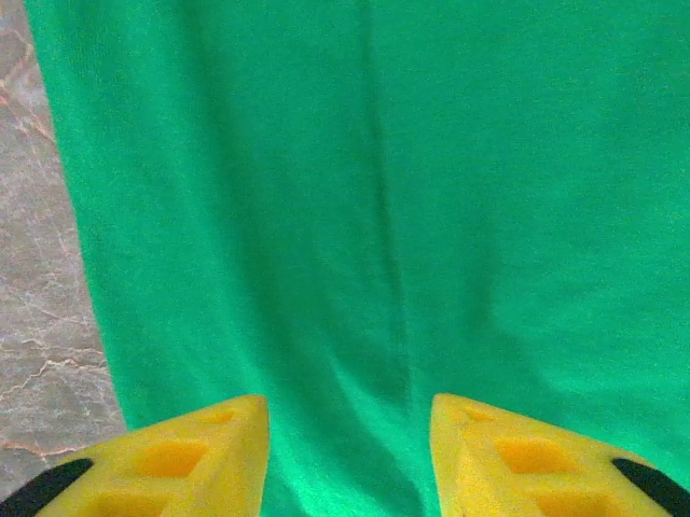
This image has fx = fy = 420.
gripper-frame up/down to the green cloth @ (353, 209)	Up 3.5 cm
